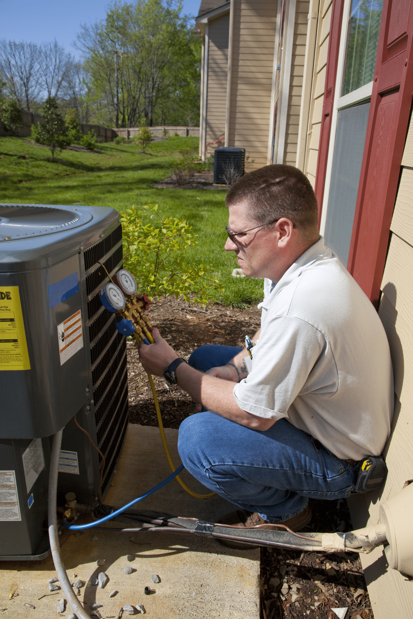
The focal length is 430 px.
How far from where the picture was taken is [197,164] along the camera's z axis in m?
14.4

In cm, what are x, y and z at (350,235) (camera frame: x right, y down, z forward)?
(76, -39, 229)

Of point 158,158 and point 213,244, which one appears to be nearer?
point 213,244

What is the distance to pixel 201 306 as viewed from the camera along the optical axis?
380 cm

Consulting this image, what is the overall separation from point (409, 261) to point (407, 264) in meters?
0.02

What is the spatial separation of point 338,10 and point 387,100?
1.87m

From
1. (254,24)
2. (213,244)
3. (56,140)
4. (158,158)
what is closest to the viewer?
(213,244)

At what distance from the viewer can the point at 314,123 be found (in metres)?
4.27

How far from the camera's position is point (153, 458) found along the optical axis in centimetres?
207

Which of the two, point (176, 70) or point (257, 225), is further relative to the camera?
point (176, 70)

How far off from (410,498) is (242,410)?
1.69 ft

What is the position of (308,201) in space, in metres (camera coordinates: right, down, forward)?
(0.33, -0.35, 1.41)

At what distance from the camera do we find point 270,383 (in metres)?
1.27

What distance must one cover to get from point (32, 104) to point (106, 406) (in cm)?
4152

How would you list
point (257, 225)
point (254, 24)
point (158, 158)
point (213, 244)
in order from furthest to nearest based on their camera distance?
point (158, 158), point (254, 24), point (213, 244), point (257, 225)

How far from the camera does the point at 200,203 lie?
26.6ft

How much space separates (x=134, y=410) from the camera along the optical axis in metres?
2.52

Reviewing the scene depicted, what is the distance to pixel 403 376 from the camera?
132cm

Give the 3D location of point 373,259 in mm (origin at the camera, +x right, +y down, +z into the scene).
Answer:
(643, -193, 1659)

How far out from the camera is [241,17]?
33.1ft

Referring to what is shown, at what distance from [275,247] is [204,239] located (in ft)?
14.1

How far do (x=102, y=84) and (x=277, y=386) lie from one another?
44.6 m

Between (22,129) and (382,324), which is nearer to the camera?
(382,324)
